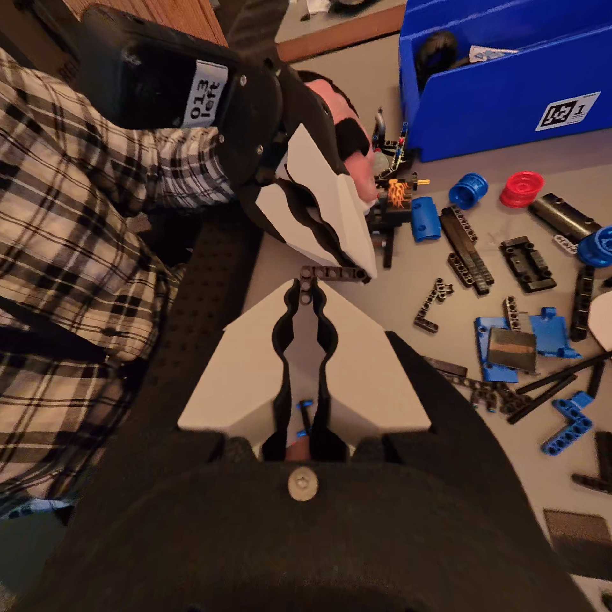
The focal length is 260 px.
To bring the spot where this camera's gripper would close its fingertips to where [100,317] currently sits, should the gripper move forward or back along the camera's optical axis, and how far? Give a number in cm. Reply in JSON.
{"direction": "forward", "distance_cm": 14.4}

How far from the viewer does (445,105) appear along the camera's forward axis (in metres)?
0.26

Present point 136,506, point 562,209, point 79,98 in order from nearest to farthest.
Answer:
point 136,506 < point 562,209 < point 79,98

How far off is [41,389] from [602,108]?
61.6 centimetres

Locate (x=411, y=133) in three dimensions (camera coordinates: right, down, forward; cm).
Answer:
(12.1, -19.6, 29.2)

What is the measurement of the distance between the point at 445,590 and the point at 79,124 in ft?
1.53

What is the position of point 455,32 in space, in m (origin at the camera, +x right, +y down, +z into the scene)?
(0.203, -0.371, 0.348)

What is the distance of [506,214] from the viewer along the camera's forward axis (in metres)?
0.27

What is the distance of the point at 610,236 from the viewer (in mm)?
221

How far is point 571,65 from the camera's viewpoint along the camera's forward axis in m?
0.22

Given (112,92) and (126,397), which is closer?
(112,92)

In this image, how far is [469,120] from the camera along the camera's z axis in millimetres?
274

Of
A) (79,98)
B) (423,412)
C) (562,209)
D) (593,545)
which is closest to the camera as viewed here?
(423,412)

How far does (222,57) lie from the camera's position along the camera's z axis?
0.16m

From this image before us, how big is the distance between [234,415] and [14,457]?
1.028 feet

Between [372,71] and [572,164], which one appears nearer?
[572,164]

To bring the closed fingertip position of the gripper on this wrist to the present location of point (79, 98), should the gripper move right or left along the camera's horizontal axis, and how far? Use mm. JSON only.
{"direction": "left", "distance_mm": 271}

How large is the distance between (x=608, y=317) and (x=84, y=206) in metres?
0.52

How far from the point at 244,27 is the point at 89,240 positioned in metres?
3.66

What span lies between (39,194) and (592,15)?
2.230 feet

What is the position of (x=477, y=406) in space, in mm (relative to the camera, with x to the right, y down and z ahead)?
(140, 82, 210)

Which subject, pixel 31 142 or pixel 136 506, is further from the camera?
pixel 31 142

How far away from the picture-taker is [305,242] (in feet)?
0.57

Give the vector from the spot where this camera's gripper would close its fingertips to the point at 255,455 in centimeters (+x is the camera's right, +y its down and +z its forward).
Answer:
(-1.2, 4.8, -9.6)

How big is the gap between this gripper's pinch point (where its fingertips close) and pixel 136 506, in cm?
12.2

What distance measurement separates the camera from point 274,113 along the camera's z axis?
159mm

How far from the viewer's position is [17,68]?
0.27 metres
